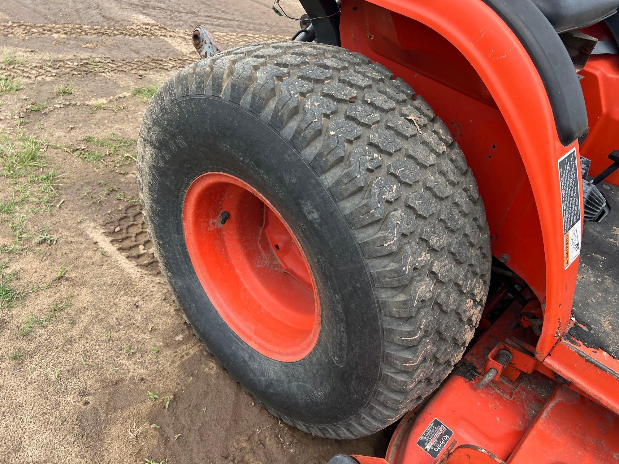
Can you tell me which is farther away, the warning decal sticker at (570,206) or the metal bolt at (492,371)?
The farther one is the metal bolt.
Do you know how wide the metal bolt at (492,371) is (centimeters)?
Somewhere near 1.7 cm.
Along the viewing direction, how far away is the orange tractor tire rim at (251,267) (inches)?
That's 56.1 in.
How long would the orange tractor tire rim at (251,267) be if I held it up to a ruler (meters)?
Best guess, 0.460 m.
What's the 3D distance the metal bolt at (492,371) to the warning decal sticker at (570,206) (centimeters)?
They're about 37.4 cm apart.
